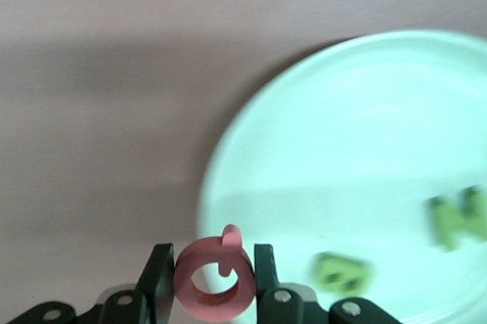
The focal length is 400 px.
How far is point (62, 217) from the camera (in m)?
0.23
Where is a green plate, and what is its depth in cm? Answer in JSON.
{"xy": [387, 122], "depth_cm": 20.8}
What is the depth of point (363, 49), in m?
0.19
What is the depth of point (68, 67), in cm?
21.0
